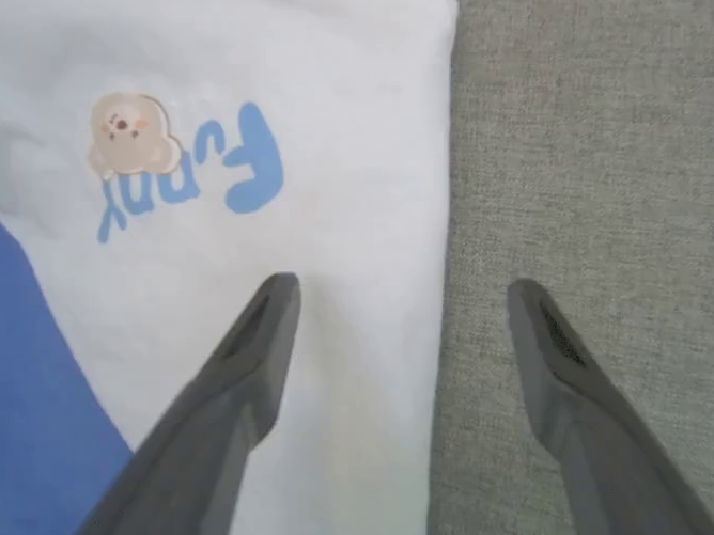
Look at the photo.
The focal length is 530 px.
Question: please estimate depth for the point at (206, 421)
Answer in metres. Number only.
Answer: 0.07

Question: What depth would a depth sensor at the camera report for the point at (642, 129)? Answer in metres. Number only.
Answer: 0.12

Question: distance from camera to the point at (78, 496)? Answer in metres. Number only.
Answer: 0.15

Question: Which is closer to where the photo was taken from, the point at (701, 197) or the point at (75, 473)?
Answer: point at (701, 197)

Question: Depth of the point at (498, 215) from the viewer? Answer in metres. Number only.
Answer: 0.13

Question: i need the depth for the point at (99, 92)
Answer in metres. Number only.
Answer: 0.13

Question: distance the point at (99, 92) and the point at (75, 473)
Answer in metres. Number only.
Answer: 0.11

